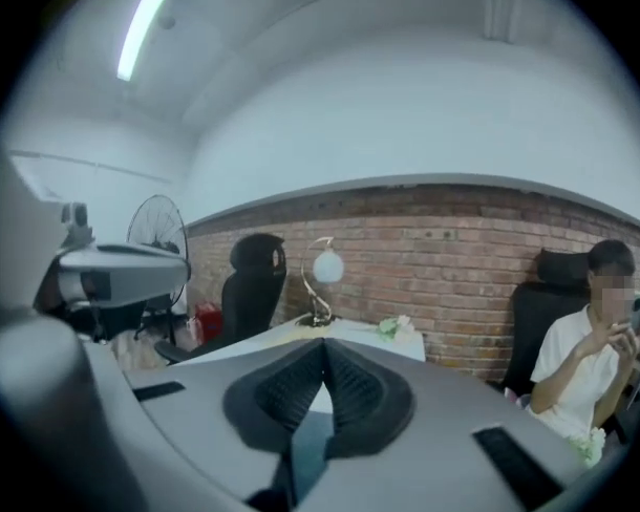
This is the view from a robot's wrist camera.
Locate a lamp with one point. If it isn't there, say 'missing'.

column 325, row 268

